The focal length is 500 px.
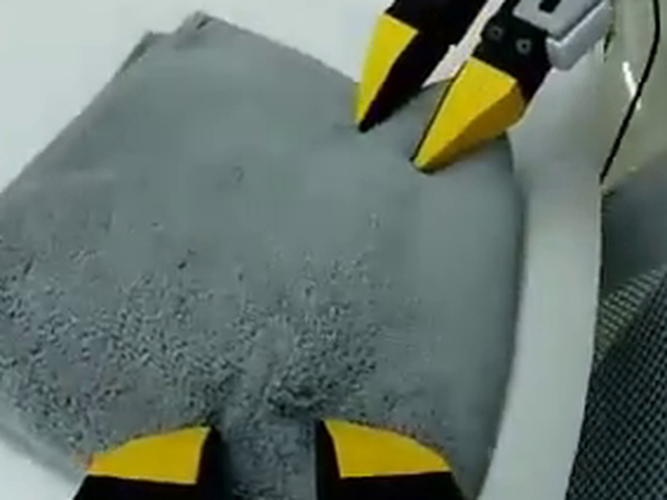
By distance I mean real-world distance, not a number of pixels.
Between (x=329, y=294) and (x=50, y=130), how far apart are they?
0.534 feet

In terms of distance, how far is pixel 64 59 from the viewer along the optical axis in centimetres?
24.1

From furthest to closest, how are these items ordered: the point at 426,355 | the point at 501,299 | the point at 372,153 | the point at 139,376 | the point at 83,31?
1. the point at 83,31
2. the point at 372,153
3. the point at 501,299
4. the point at 426,355
5. the point at 139,376

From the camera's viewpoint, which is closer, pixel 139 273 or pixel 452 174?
pixel 139 273

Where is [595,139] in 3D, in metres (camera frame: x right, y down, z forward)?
(0.149, -0.058, 0.247)

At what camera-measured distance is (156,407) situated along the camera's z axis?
0.117 metres

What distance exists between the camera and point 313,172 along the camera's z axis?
6.69 inches

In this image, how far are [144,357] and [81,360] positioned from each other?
0.017 m

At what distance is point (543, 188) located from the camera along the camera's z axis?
21.8 cm

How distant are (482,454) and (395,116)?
0.134 metres

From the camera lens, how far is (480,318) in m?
0.155

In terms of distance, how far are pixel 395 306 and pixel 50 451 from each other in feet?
0.361

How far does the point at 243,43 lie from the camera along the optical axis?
0.673 ft

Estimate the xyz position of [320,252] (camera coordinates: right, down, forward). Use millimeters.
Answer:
(-4, 1, 151)

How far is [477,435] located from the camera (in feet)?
0.445

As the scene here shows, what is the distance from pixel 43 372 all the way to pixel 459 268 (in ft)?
0.425

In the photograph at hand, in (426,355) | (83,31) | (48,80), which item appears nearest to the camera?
(426,355)

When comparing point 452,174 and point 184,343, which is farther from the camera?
point 452,174

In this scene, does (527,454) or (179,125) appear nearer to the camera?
(527,454)

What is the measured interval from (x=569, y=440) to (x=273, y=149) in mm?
147

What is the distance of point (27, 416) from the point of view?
4.18 inches

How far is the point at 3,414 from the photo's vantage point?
0.106 meters

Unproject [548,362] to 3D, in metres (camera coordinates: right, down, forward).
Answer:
(0.079, 0.042, 0.167)
